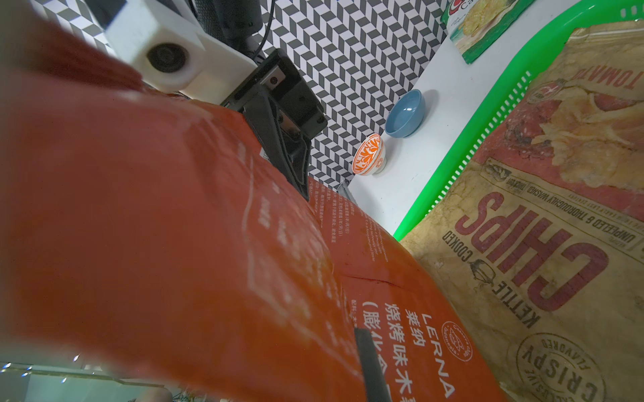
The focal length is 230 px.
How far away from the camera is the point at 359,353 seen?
0.249 ft

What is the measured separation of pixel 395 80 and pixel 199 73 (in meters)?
0.641

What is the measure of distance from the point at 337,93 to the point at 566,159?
57.3 centimetres

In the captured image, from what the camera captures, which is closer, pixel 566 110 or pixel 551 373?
pixel 551 373

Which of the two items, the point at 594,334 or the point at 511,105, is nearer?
the point at 594,334

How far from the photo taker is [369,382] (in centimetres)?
6.3

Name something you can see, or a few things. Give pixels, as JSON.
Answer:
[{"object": "orange bag", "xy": [174, 226]}, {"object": "orange patterned bowl", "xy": [369, 155]}, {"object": "blue bowl", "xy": [406, 115]}]

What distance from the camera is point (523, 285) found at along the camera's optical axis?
17.3 cm

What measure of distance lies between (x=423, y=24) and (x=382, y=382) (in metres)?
0.787

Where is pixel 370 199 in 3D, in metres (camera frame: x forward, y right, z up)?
(0.566, 0.094, 0.020)

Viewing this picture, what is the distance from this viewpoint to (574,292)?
14.9 centimetres

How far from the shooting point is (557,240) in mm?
169

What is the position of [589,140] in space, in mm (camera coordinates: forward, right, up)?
(179, 204, 51)

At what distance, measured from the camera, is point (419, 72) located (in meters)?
0.671

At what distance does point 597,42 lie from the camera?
20.7 cm

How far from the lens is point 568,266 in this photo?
15.7 cm

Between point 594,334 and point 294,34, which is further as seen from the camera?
point 294,34

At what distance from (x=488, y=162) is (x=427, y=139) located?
0.265 m
